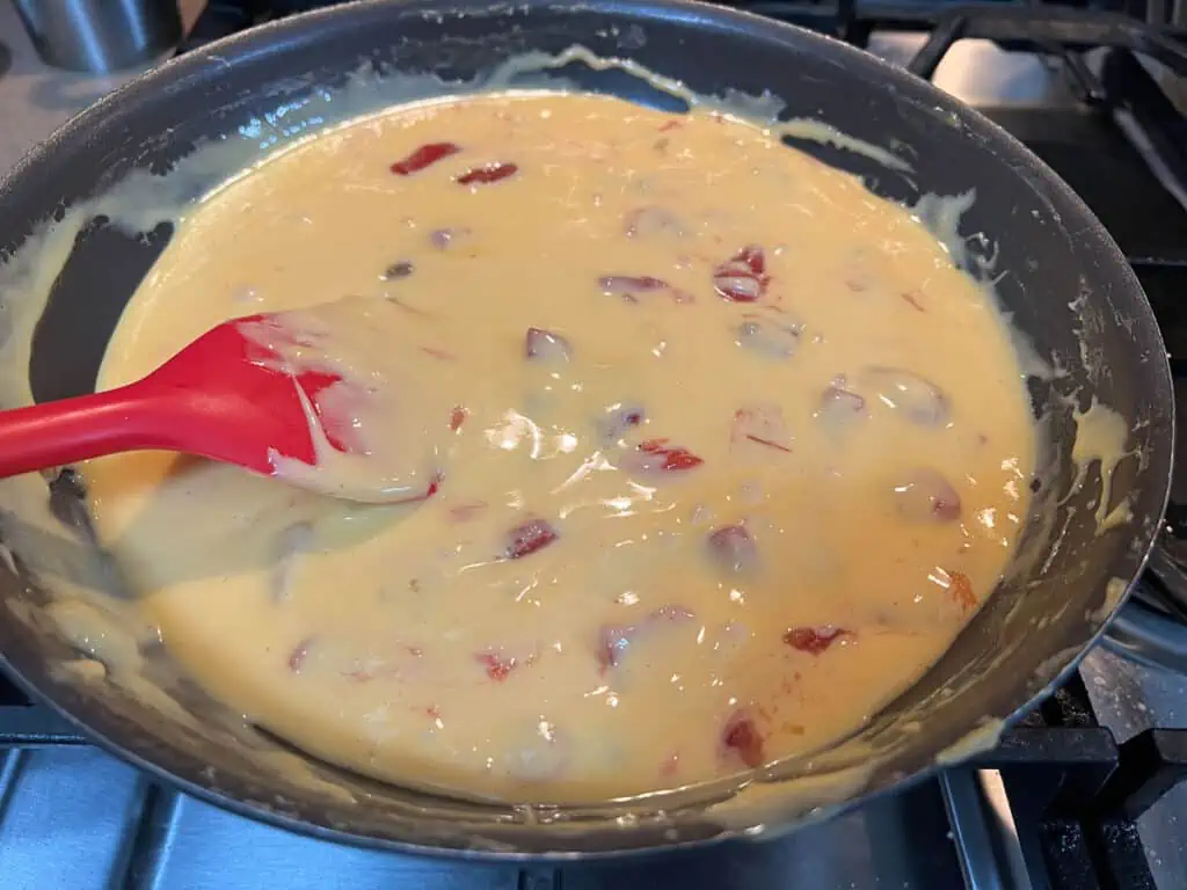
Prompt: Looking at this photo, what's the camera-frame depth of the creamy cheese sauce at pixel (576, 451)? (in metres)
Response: 0.386

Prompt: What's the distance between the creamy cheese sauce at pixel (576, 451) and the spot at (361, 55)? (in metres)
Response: 0.170

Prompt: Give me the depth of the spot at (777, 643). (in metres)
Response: 0.359

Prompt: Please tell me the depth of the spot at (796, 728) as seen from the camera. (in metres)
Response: 0.347

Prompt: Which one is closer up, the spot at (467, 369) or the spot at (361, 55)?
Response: spot at (467, 369)

